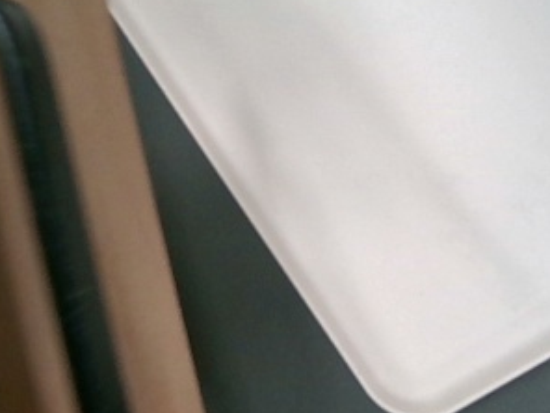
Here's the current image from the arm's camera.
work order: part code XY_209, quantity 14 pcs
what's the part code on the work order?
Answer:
the part code is XY_209.
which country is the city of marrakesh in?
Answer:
morocco
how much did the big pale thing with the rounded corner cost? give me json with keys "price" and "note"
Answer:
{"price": null, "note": "can't tell the price from a photo"}
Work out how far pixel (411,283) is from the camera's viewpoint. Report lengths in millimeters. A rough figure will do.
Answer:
402
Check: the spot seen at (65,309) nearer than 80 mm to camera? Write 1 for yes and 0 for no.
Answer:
0
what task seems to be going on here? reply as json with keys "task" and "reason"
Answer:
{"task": "unclear", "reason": "the view is a blurry close-up and nothing is visibly being picked up or moved"}
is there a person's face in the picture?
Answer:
no, there's no face in the picture.
